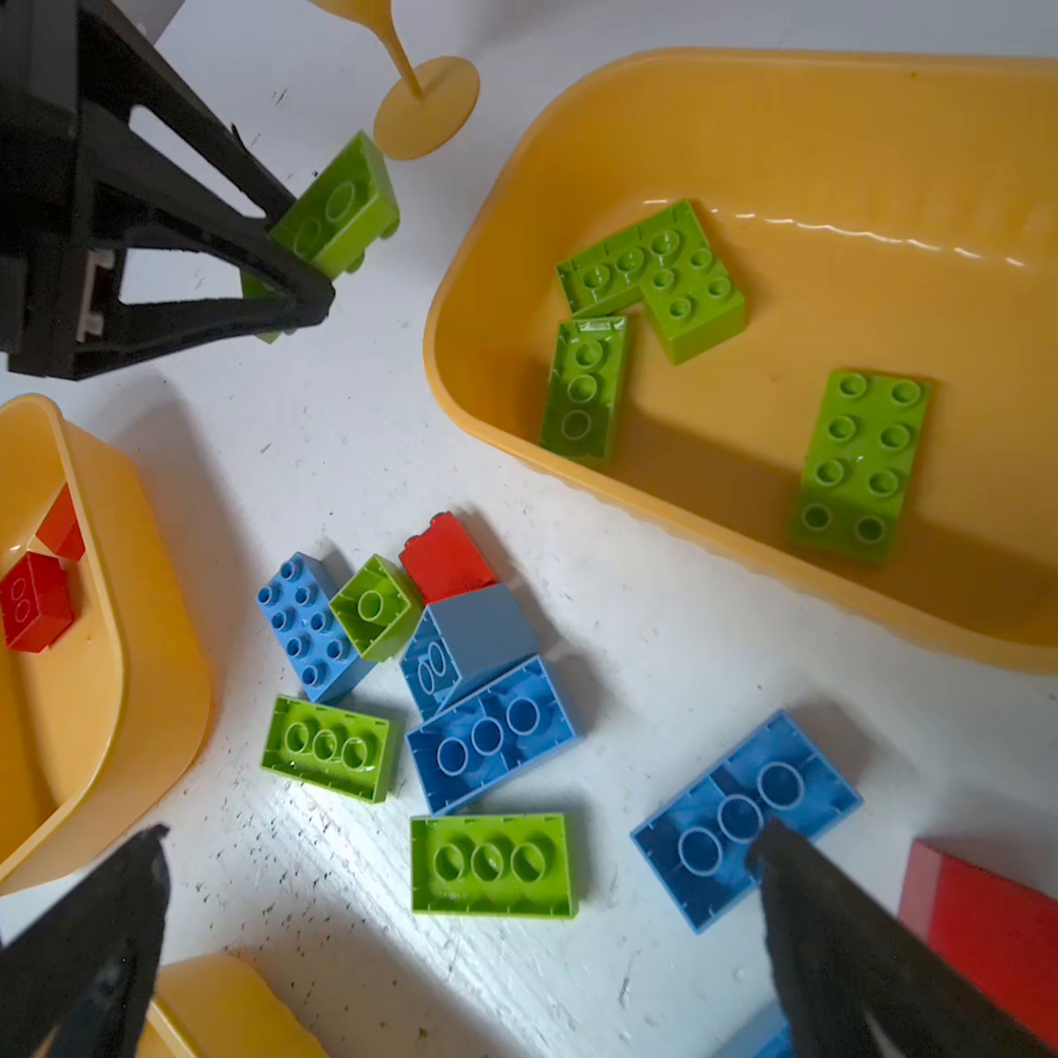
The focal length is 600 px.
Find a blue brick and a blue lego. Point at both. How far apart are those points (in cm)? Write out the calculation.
Blue brick: at (777, 777), depth: about 19.1 cm
Blue lego: at (477, 633), depth: about 23.4 cm
Gap across the image: about 10.1 cm
Depth gap = 23.4 - 19.1 = 4.3 cm
Distance = sqrt(gap across the image^2 + depth gap^2) = sqrt(10.1^2 + 4.3^2) = 11.0 cm
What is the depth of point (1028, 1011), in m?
0.145
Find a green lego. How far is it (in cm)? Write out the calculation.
Location: (488, 865)
Edges: (412, 867), (569, 867)
Size in pixels = 569 - 412 = 157 px
Actual size: about 6.2 cm
Depth = focal length * actual size / size in pixels = 600 * 6.2 / 157 = 23.7 cm
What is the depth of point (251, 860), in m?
0.277
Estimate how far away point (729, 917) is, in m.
0.200
